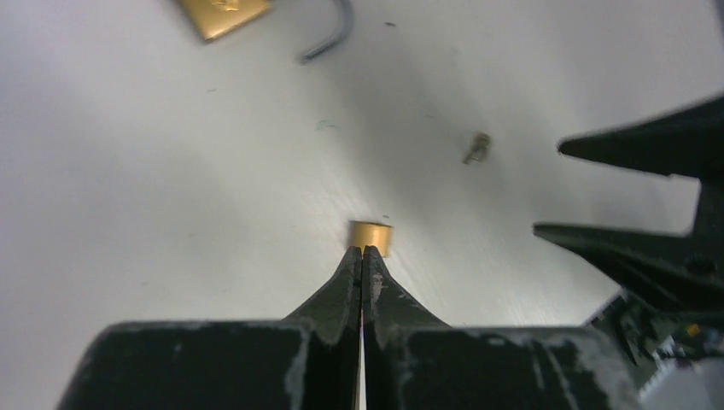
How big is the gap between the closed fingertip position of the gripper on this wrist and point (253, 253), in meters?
0.148

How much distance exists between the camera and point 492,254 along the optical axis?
344 mm

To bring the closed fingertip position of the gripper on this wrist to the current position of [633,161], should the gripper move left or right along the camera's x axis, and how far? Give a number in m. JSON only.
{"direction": "right", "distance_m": 0.155}

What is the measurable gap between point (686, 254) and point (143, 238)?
300 millimetres

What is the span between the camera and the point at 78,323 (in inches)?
9.29

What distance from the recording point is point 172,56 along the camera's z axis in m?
0.249

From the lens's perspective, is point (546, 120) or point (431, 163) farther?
point (546, 120)

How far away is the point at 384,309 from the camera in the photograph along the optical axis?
0.084 meters

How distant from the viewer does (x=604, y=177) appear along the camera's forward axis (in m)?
0.391

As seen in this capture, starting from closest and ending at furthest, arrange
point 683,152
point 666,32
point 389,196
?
point 683,152, point 389,196, point 666,32

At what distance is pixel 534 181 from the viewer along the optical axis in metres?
0.358

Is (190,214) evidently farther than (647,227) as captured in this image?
No

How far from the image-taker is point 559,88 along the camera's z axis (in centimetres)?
36.4

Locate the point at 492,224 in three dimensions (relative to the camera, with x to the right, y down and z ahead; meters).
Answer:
(0.116, 0.017, 0.343)

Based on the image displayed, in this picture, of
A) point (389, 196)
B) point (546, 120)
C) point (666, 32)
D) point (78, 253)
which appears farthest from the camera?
point (666, 32)

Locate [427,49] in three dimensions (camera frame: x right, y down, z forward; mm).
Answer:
(51, -133, 314)

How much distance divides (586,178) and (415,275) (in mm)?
215

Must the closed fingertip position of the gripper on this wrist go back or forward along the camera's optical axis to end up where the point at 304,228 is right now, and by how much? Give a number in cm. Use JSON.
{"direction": "forward", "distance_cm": 13.5}

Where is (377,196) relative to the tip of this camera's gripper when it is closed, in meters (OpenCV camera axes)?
(0.010, -0.026, 0.154)

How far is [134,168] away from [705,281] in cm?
31.1

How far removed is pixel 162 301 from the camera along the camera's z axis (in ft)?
0.827

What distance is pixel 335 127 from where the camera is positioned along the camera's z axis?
0.948ft

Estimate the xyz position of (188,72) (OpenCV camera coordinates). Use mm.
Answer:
(-124, -92, 253)

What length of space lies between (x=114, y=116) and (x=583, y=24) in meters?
0.427

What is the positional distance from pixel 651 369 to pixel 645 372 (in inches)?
0.49

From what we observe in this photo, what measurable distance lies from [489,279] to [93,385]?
1.137 feet

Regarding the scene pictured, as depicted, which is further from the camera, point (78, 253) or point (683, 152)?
point (78, 253)
